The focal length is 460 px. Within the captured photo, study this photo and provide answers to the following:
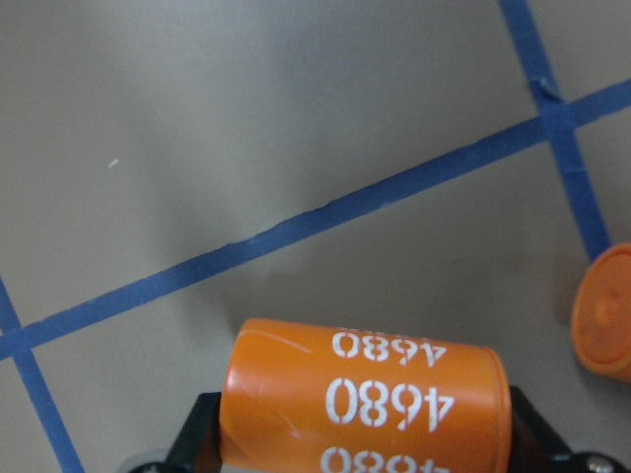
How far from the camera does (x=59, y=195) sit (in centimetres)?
19.6

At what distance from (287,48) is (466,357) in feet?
0.442

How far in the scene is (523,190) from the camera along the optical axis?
0.181 meters

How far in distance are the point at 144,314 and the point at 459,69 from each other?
165mm

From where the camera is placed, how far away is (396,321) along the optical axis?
18.8 centimetres

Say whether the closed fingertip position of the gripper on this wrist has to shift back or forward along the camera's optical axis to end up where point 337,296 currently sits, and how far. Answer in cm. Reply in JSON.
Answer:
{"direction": "forward", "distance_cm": 2.9}

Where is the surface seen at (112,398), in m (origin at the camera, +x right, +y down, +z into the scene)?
(-0.091, 0.072, 0.200)

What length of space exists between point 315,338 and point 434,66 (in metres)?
0.116

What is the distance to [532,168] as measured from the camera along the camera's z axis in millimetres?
180

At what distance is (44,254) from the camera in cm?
19.8

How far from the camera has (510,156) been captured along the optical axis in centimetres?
18.0

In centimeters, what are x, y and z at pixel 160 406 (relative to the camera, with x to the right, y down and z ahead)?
(-7.0, 7.5, 19.9)

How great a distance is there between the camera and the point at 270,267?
7.49 inches

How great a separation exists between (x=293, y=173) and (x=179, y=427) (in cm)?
12.1

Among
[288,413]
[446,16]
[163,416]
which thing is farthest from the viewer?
[163,416]

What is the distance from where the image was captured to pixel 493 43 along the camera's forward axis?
0.178m

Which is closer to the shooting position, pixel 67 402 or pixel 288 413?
pixel 288 413

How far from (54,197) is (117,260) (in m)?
0.039

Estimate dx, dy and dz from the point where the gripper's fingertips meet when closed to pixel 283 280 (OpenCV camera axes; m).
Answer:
(-0.027, -0.040, 0.030)

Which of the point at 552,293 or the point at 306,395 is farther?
the point at 552,293

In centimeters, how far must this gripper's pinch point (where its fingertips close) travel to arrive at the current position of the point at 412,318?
4.5

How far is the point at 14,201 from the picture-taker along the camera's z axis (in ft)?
0.647

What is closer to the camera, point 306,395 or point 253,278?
point 306,395

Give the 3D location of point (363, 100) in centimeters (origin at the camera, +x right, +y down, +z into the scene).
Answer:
(1.7, -5.5, 18.3)

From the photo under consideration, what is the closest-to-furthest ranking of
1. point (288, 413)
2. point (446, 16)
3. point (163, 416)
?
point (288, 413) → point (446, 16) → point (163, 416)

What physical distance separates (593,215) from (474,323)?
63 millimetres

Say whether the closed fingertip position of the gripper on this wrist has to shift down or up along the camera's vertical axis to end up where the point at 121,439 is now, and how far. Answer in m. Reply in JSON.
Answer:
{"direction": "down", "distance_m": 0.032}
